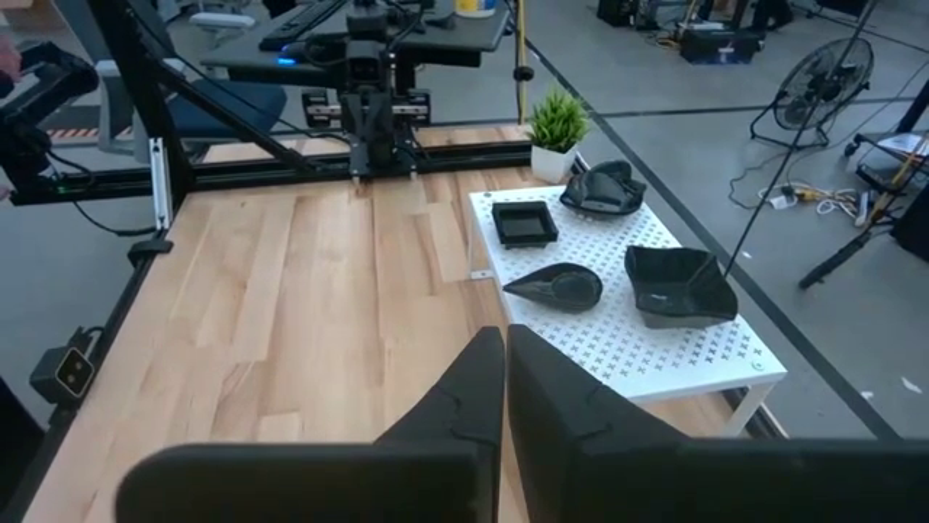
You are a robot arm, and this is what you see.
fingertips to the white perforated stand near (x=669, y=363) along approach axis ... 25.3 centimeters.
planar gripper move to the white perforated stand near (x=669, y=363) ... Right: 17.0 centimeters / down: 16.7 centimeters.
